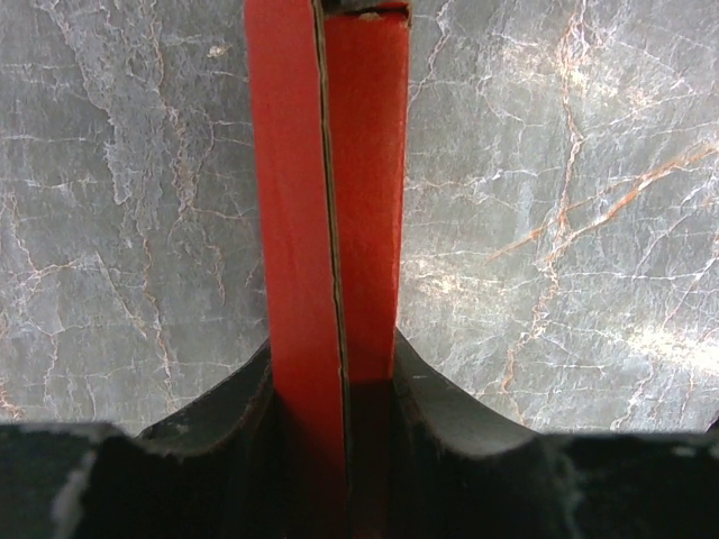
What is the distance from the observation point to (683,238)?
17.5 cm

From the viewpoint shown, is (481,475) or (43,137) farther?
(43,137)

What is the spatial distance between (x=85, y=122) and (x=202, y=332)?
81 mm

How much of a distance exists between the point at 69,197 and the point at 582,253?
7.06 inches

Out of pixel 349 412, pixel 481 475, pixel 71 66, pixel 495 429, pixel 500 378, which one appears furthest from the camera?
pixel 500 378

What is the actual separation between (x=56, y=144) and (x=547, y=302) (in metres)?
0.178

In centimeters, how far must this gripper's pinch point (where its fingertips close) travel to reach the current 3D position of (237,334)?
5.0

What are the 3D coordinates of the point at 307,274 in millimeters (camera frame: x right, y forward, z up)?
(-9, 86, -1)

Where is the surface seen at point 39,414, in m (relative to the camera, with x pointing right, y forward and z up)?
(-0.129, 0.189, -0.059)

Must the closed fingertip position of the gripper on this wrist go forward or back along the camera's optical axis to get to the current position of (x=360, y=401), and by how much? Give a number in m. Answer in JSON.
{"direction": "back", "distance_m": 0.048}

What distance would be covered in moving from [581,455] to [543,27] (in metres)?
0.150

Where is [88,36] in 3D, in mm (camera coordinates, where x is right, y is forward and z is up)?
(-83, 144, 71)

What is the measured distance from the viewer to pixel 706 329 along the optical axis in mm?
189

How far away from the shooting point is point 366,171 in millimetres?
85

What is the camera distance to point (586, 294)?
7.13 inches

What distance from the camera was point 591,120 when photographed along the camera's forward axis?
159mm

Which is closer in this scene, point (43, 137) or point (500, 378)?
point (43, 137)

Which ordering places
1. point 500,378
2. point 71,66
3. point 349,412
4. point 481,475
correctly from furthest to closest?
point 500,378
point 71,66
point 349,412
point 481,475

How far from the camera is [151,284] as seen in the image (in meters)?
0.172

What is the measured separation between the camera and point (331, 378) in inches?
3.68

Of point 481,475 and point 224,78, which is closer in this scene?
point 481,475

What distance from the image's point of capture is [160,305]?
6.89 inches

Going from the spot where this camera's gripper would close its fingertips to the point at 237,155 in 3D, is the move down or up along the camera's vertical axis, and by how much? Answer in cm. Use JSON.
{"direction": "up", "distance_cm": 5.6}

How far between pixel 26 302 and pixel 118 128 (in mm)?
75

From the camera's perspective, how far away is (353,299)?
0.304 feet

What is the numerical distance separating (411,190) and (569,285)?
2.72 inches

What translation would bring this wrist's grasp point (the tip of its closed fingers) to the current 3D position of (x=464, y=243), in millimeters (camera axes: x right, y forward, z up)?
(44, 23, 28)
